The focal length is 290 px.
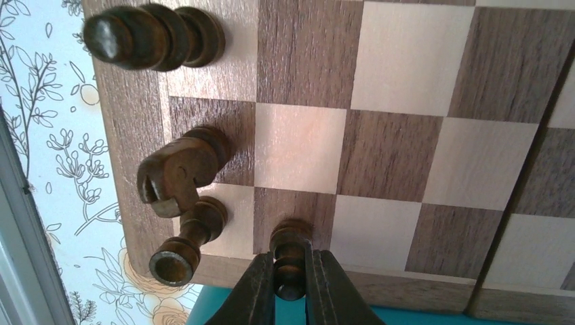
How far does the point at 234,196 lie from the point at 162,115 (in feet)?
0.125

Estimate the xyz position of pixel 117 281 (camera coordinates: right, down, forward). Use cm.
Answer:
(-9.9, 6.7, 16.7)

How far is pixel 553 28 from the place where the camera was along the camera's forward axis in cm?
7.9

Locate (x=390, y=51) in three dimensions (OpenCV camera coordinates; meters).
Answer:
(0.030, -0.033, 0.085)

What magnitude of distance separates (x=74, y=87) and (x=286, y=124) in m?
0.099

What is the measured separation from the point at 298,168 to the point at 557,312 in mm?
118

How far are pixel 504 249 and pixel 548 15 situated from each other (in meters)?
0.077

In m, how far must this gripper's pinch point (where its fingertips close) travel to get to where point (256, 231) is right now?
0.025

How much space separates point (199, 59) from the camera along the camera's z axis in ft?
0.268

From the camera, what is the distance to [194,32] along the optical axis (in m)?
0.075

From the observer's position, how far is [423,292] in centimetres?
11.6

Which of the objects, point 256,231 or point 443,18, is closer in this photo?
point 443,18

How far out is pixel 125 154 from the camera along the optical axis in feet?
0.353

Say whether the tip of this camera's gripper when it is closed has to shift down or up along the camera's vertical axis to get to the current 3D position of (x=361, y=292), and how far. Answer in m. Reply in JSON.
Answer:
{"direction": "down", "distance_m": 0.019}

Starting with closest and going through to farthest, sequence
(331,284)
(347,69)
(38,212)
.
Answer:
(331,284) → (347,69) → (38,212)

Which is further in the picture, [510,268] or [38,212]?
[38,212]

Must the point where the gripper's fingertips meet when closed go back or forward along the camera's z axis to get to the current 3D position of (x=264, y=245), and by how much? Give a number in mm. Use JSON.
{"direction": "forward", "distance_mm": 20}

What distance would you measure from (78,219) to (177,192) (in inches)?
4.68

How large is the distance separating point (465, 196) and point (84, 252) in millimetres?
189

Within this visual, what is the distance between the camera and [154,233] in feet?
0.393

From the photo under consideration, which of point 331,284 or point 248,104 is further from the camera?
point 248,104

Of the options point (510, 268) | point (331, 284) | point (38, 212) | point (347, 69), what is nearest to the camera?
point (331, 284)

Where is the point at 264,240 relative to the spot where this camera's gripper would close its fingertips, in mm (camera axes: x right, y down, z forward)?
(-11, -4, 20)

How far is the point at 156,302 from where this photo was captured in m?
0.170

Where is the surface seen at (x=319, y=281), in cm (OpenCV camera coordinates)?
(0.7, 2.8, 7.0)

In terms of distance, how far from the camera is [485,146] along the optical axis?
92 mm

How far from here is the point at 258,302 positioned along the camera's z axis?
0.062 m
